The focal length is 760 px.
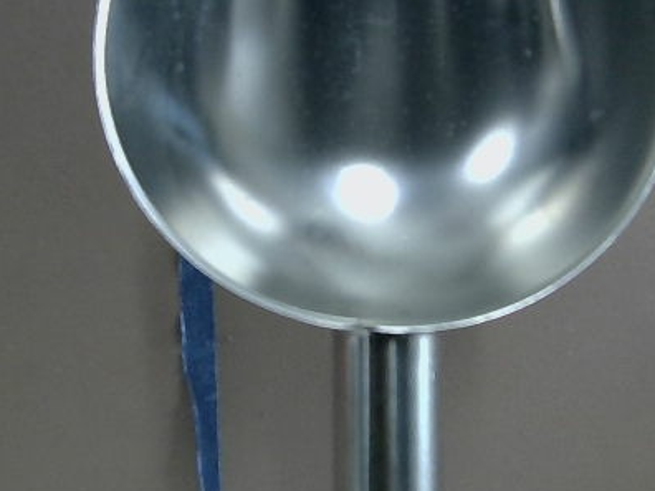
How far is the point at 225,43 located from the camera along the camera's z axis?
13.9 centimetres

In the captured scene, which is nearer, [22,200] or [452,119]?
[452,119]

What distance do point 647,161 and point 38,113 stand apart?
163mm

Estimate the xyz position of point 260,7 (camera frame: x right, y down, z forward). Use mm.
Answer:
(-12, -44, 140)

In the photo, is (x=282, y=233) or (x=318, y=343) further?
(x=318, y=343)

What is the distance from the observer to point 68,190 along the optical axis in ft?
0.725

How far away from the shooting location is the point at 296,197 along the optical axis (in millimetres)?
139

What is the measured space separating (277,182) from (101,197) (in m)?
0.100

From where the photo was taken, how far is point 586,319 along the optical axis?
23.1 centimetres

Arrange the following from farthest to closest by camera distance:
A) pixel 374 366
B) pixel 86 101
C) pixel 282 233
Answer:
pixel 86 101, pixel 282 233, pixel 374 366

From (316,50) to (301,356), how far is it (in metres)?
0.113

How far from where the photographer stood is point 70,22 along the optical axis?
0.706ft

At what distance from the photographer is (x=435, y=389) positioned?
116 mm

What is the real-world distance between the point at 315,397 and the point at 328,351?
0.015m

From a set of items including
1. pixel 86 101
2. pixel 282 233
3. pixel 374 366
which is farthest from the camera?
pixel 86 101

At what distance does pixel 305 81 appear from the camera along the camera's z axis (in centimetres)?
14.1

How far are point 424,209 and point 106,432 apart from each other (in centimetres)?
13.8

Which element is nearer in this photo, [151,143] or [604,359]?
[151,143]

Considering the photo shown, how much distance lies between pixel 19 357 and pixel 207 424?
59 mm

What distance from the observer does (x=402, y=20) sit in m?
0.142

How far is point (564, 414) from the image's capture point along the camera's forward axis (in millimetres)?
235

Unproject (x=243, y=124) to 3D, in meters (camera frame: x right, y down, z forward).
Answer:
(-0.015, -0.022, 0.139)

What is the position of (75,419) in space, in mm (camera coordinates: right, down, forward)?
(-76, 52, 229)
